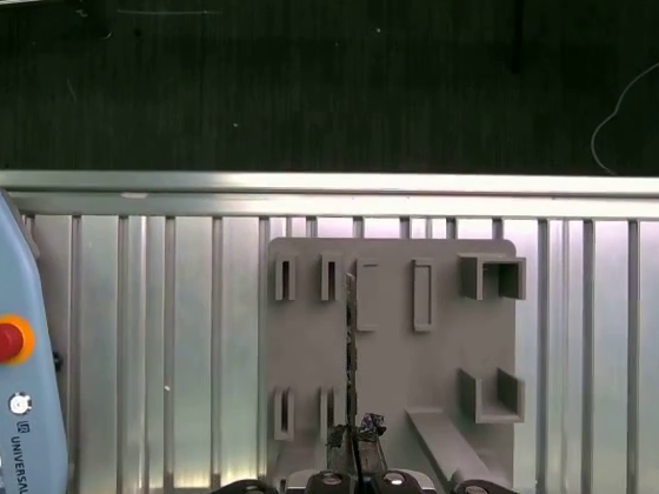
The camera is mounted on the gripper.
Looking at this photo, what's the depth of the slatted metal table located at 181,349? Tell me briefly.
The z-distance from the camera to the slatted metal table located at 181,349 is 38.9 centimetres.
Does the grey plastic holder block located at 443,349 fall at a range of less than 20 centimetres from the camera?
Nope
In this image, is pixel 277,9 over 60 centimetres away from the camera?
Yep
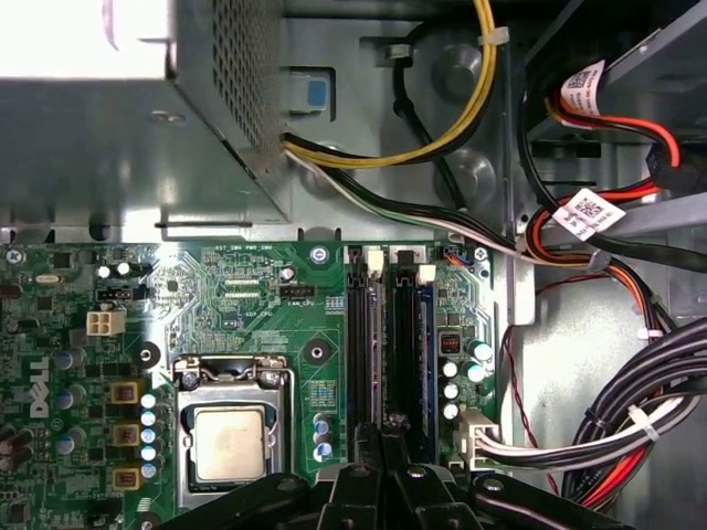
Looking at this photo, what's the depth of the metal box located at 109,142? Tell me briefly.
The z-distance from the camera to the metal box located at 109,142 is 8.0 centimetres.
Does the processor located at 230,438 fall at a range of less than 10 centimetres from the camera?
Nope
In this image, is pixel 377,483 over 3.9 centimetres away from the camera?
Yep
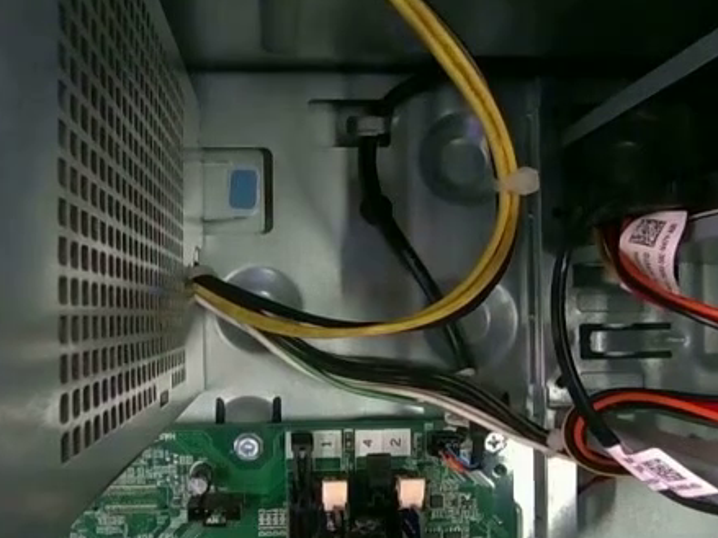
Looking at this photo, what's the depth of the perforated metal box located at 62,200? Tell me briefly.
The z-distance from the camera to the perforated metal box located at 62,200 is 6.6 centimetres.
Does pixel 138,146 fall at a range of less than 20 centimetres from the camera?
Yep
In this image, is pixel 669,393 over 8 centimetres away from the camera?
Yep
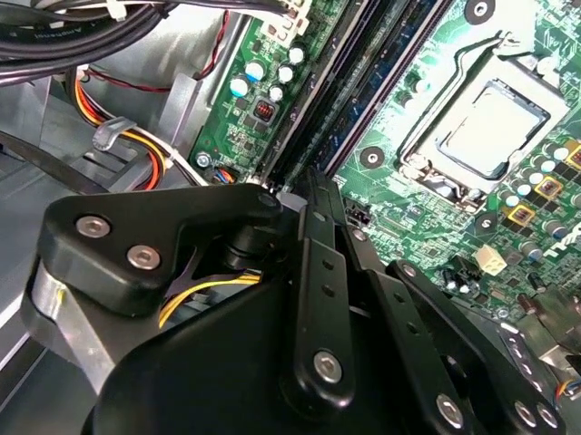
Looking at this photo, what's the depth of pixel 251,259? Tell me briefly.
The z-distance from the camera to pixel 251,259 is 11.1 centimetres.
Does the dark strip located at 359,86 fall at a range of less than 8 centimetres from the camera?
Nope
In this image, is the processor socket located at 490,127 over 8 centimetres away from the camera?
Yep
